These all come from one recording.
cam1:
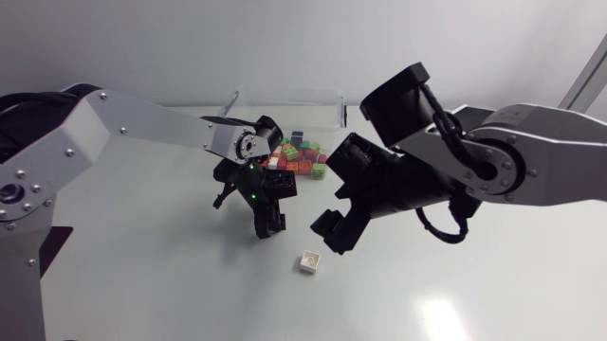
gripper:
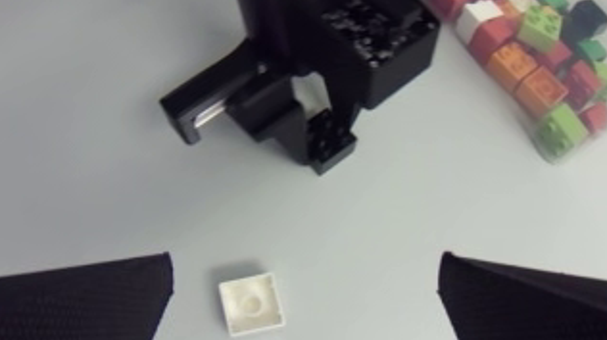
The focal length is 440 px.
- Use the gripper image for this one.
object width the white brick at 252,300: 1.2 inches
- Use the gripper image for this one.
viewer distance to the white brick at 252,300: 9.3 inches
